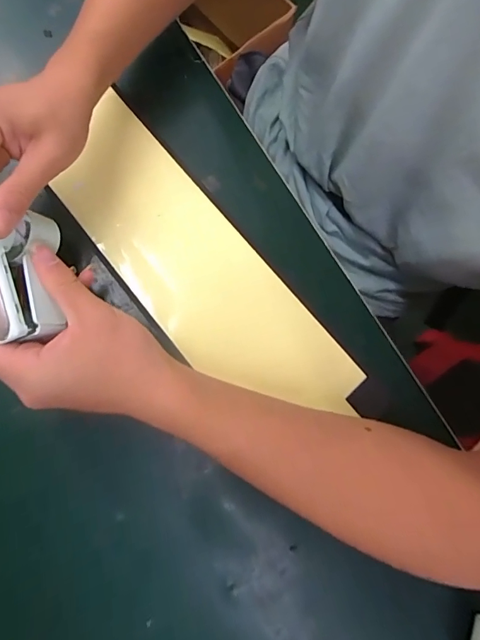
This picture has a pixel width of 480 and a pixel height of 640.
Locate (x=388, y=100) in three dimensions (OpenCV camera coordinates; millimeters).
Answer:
(103, -159, 277)

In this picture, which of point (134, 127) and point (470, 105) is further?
point (134, 127)

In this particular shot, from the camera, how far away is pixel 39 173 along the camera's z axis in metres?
0.233

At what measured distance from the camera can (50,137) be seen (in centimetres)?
23.1

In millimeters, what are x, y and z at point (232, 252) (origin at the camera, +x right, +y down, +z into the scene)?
(-10, -66, 354)

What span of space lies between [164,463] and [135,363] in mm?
104

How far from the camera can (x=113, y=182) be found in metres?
0.336

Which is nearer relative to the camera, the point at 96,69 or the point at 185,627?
the point at 96,69

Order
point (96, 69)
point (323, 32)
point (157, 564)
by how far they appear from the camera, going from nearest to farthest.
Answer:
point (96, 69) → point (323, 32) → point (157, 564)

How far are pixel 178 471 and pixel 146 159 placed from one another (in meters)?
0.255

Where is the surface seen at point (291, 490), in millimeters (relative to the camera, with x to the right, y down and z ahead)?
(26, 93, 287)

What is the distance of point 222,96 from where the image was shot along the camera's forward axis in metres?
0.355

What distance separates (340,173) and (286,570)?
1.023 feet

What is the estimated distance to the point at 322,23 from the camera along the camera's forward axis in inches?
10.65

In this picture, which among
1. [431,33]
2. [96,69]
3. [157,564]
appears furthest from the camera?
[157,564]

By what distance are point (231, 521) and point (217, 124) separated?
1.054ft

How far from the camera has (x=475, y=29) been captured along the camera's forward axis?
201 mm

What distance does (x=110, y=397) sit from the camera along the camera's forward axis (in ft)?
0.873

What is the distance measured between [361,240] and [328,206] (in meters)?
0.049

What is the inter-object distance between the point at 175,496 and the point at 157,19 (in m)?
0.369

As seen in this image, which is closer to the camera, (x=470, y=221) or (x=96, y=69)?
(x=96, y=69)

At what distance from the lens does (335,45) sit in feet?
0.909

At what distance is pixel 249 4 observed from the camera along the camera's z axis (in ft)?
2.538
